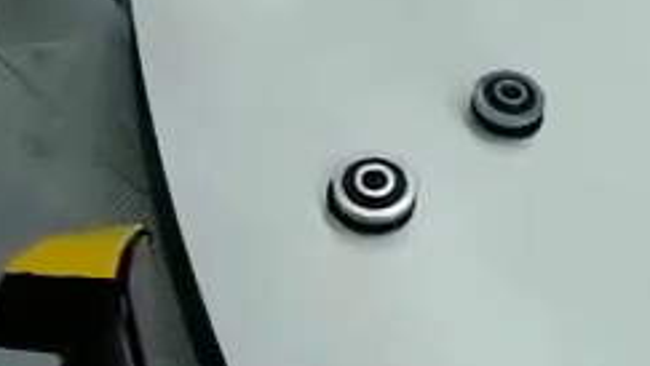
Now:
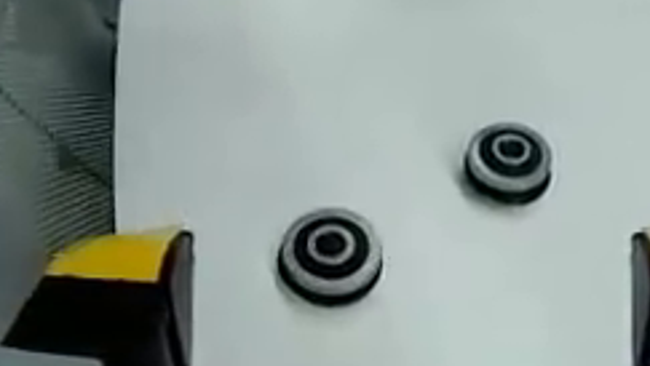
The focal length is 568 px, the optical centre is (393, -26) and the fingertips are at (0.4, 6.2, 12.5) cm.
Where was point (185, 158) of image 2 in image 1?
[216, 118]
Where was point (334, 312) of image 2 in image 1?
[378, 240]
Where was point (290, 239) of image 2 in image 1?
[338, 176]
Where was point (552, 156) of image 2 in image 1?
[544, 97]
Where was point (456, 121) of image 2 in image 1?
[455, 72]
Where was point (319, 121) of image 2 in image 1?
[336, 78]
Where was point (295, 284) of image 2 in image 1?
[344, 216]
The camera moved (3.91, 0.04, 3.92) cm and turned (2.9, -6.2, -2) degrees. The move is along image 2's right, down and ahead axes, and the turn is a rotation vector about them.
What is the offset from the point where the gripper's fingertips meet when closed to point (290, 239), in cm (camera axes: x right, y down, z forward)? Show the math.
Match in image 1: (338, 176)
Lens distortion: noticeable, but triangulation still works here
Without the rotation = (338, 176) rotated by (-2.9, 6.2, 2) degrees = (392, 207)
Parallax in x = 392 − 290 = 102 px
Pixels from centre = 392 − 393 = -1 px
Depth = (focal length × move right − pixels from centre × move ahead) / parallax = (568 × 3.91 − (-1) × 3.92) / 102 = (2220.88 − (-3.92)) / 102 = 2224.8 / 102 = 21.8 cm
Right of the camera ≈ -4.3 cm
Down from the camera ≈ 11.2 cm
From the fingertips = (right, down, depth) − fingertips = (-4.3, 11.2, 21.8) − (0.4, 6.2, 12.5) = (-4.7, 5.0, 9.3) cm
Between the fingers? no
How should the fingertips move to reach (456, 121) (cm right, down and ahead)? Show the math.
Match in image 1: (455, 72)
Lens distortion: small
Without the rotation = (455, 72) rotated by (-2.9, 6.2, 2) degrees = (515, 107)
Parallax in x = 515 − 456 = 59 px
Pixels from centre = 515 − 393 = 122 px
Depth = (focal length × move right − pixels from centre × move ahead) / parallax = (568 × 3.91 − 122 × 3.92) / 59 = (2220.88 − 478.24) / 59 = 1742.64 / 59 = 29.5 cm
Right of the camera ≈ 3.3 cm
Down from the camera ≈ 7.9 cm
From the fingertips = (right, down, depth) − fingertips = (3.3, 7.9, 29.5) − (0.4, 6.2, 12.5) = (2.9, 1.7, 17.0) cm
Between the fingers? no
